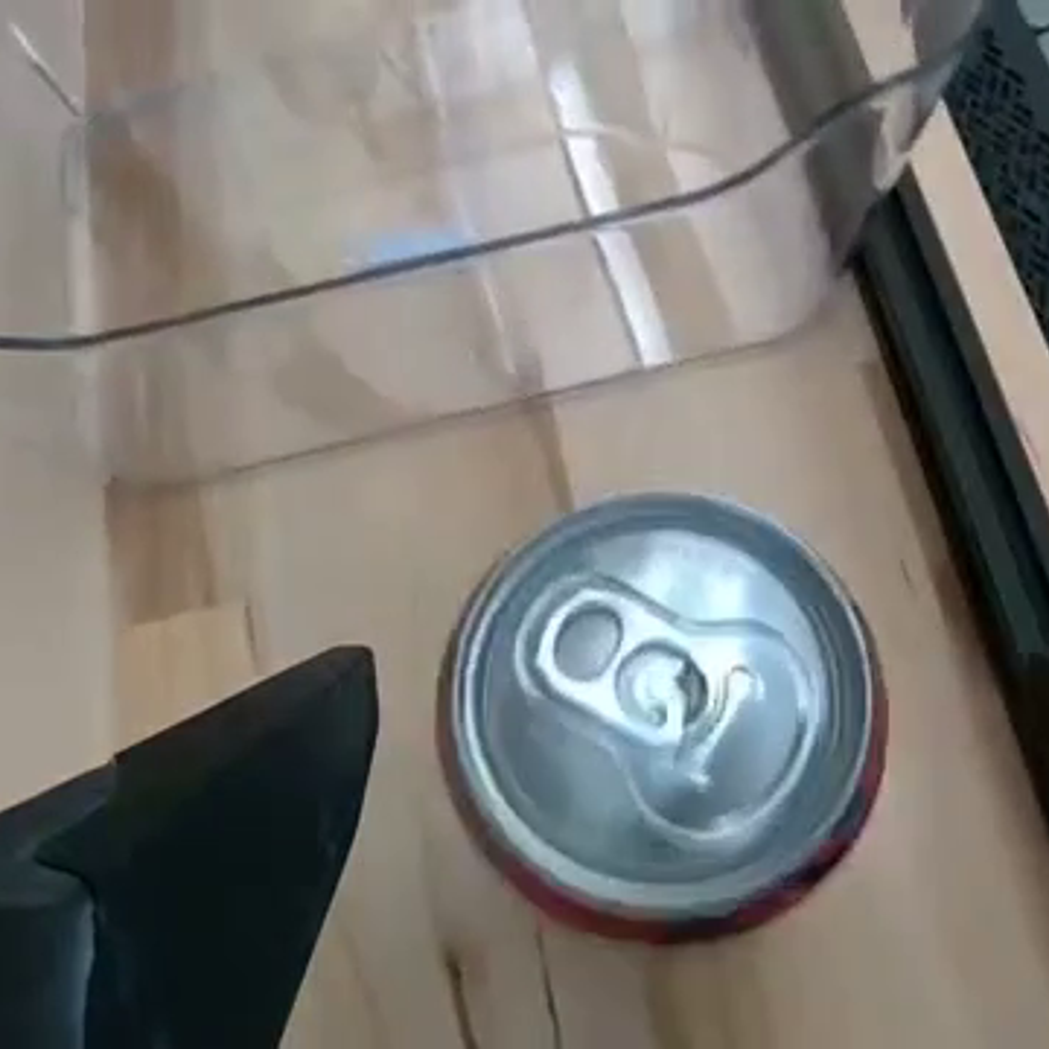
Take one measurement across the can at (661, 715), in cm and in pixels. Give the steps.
Real size ≈ 5.6 cm
Edges: (661, 496), (661, 939)
Apparent size = 939 − 496 = 443 px
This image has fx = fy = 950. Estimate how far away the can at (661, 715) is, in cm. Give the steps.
Depth = focal length × real size ÷ apparent size = 950 × 5.6 ÷ 443 = 12.0 cm
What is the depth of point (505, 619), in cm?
12.6
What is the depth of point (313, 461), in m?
0.269
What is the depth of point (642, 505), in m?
0.129
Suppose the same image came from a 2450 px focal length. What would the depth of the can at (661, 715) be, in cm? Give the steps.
Depth = focal length × real size ÷ apparent size = 2450 × 5.6 ÷ 443 = 31.0 cm
